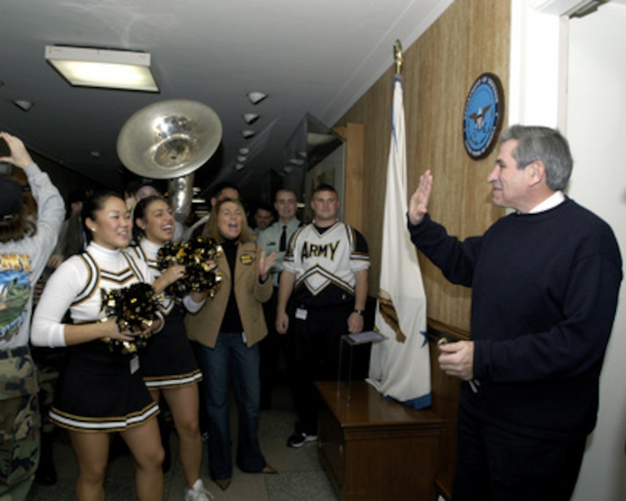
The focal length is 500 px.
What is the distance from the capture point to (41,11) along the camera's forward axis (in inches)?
128

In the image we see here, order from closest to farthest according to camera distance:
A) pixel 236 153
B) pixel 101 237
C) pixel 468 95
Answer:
1. pixel 101 237
2. pixel 468 95
3. pixel 236 153

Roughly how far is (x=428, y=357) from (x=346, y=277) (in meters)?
0.83

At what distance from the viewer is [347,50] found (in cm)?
371

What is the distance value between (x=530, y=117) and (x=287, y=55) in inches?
89.1

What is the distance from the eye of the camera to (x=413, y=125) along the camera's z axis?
3340 mm

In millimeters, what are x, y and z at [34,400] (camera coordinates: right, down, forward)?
(-1113, 599, 1987)

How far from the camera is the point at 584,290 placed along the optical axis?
1.42 m

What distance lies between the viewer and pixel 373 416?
104 inches

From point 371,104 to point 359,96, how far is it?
0.37 meters

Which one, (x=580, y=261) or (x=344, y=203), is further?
(x=344, y=203)

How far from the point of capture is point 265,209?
502 cm

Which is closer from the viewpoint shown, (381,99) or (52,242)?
(52,242)

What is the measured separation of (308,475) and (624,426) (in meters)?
1.74

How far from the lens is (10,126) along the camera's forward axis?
6.40 metres

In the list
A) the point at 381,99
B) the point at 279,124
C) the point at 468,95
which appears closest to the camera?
the point at 468,95

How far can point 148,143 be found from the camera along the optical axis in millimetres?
3504

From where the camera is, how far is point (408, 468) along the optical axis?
2.61m

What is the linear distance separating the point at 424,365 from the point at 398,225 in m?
0.82

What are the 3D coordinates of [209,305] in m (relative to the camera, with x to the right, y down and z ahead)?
(-0.59, 0.31, 2.80)

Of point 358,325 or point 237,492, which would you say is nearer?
point 237,492

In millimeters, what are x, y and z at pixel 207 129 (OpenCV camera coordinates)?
(-749, -855, 3523)

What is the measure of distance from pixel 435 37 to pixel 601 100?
3.68 feet
